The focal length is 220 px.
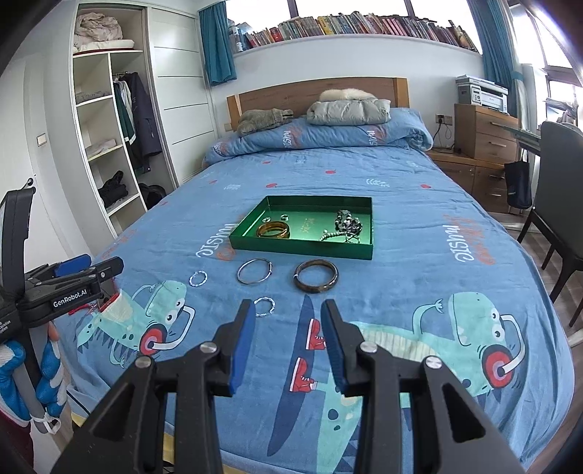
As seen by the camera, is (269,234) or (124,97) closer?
(269,234)

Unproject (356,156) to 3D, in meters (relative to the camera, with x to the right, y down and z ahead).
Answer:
(0.356, -0.470, 1.077)

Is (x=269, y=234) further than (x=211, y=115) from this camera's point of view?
No

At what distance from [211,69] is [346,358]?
227.0 centimetres

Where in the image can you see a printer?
(482, 93)

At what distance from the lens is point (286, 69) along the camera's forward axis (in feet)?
4.852

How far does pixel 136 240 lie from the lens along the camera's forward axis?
0.658 metres

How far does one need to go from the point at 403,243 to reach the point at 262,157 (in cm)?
115.8

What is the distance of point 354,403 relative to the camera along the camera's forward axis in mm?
204

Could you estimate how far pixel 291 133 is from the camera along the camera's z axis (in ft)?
4.386

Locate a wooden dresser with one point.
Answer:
(484, 132)

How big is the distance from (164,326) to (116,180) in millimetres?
1392

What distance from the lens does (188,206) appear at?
0.814m

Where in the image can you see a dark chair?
[557,204]

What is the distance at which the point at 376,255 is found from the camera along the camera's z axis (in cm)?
40.5

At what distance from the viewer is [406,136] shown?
45.84 inches

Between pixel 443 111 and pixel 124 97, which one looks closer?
pixel 124 97

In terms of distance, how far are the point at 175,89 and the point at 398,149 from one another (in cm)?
174.0

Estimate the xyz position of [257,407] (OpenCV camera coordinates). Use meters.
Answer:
(-0.038, 0.196, 0.217)

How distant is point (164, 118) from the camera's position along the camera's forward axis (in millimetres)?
1304
